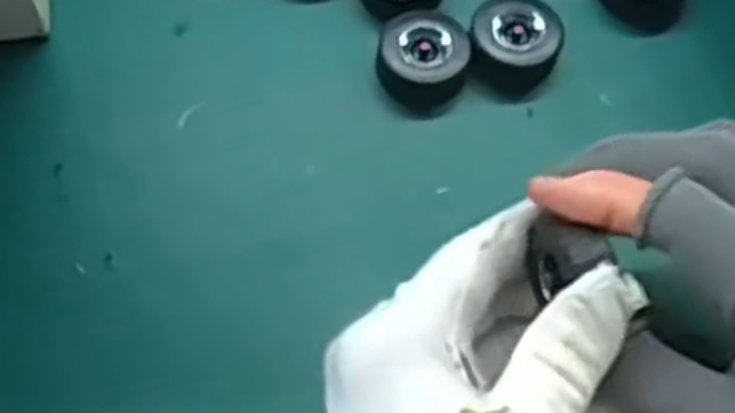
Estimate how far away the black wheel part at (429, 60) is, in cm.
42.8
